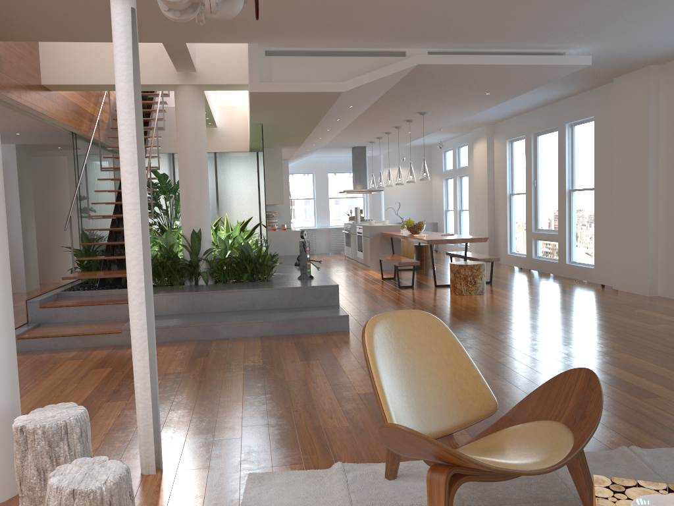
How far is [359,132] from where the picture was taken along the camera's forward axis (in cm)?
1047

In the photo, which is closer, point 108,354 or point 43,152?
point 108,354

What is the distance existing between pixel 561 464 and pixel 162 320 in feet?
14.7

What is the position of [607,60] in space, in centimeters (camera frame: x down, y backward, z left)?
(-214, -650, -301)

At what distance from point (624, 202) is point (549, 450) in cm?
633

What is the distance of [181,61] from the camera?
19.4 feet

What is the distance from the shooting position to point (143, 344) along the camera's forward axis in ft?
8.47

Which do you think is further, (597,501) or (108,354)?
(108,354)

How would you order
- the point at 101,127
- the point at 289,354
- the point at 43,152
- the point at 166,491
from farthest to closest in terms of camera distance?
1. the point at 43,152
2. the point at 101,127
3. the point at 289,354
4. the point at 166,491

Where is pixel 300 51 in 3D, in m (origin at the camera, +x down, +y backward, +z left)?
(-1.94, -5.60, 0.35)

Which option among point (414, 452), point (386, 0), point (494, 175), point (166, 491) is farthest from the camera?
point (494, 175)

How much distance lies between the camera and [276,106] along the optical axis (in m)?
6.17

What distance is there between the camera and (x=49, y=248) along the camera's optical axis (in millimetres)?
10535

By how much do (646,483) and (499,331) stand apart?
13.4 ft

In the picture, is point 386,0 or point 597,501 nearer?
point 597,501

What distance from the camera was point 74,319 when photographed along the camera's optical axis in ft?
19.0

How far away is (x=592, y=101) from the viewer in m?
8.14

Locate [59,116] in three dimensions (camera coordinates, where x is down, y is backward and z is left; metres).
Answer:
(-1.56, -6.71, 3.19)

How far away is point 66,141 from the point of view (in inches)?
359

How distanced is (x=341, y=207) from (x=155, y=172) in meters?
7.07

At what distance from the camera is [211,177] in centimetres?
1075

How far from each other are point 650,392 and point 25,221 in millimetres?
9215

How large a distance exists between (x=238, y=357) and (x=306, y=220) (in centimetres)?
1103
